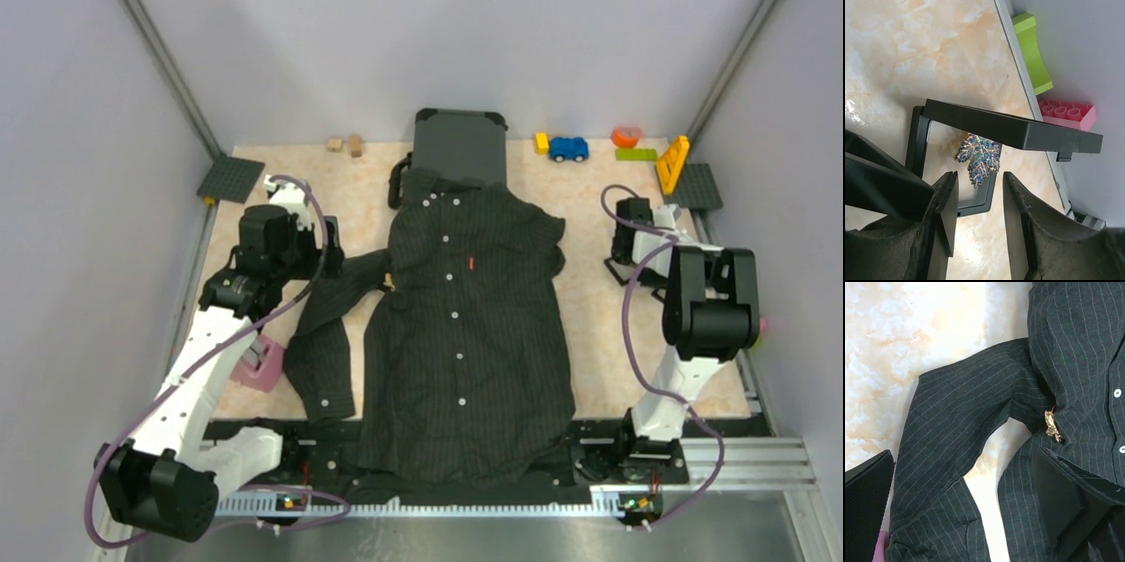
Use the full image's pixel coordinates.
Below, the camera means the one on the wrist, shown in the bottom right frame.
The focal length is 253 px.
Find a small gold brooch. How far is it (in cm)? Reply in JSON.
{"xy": [1051, 426], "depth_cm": 27.7}
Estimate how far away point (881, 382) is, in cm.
34.5
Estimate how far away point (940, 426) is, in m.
0.326
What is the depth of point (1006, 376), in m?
0.310
